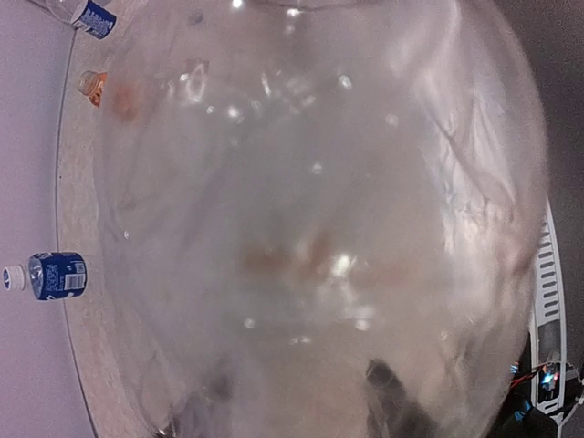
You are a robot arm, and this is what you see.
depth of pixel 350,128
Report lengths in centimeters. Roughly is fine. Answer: 37 cm
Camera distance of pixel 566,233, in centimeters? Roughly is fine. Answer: 26 cm
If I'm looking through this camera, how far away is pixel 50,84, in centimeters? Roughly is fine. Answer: 61 cm
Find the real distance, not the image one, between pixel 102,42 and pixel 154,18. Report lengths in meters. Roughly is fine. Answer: 0.18 m
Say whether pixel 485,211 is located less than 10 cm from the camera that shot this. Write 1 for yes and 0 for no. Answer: 0
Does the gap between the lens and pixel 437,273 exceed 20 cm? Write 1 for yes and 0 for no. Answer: 1
